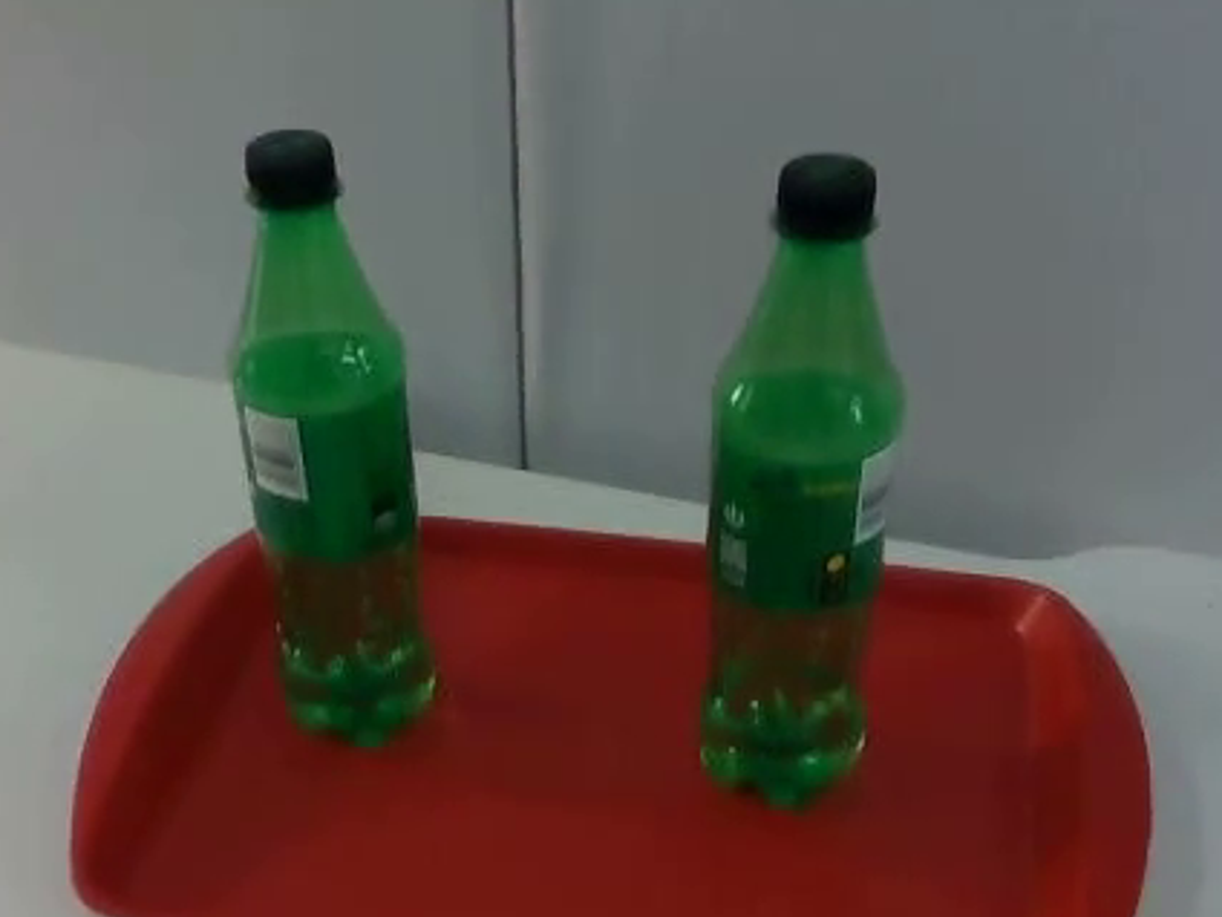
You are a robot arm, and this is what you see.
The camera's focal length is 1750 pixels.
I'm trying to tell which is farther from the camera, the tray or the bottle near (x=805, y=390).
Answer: the tray
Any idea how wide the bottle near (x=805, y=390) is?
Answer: roughly 5.6 centimeters
